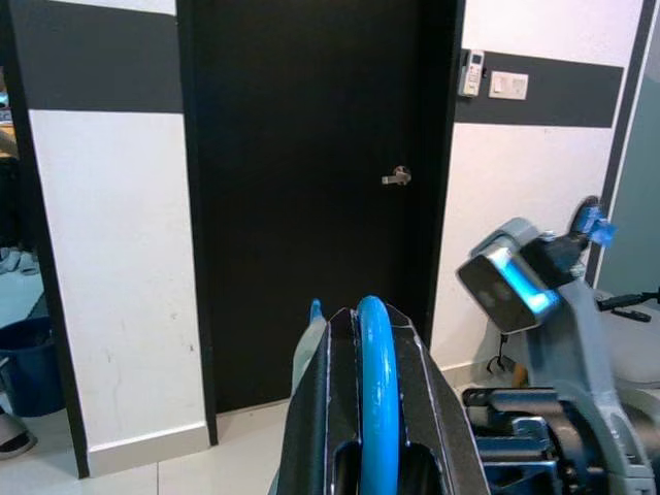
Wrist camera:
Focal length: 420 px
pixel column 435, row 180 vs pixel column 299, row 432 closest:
pixel column 299, row 432
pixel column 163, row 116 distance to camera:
98.6 centimetres
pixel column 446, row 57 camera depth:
116.7 centimetres
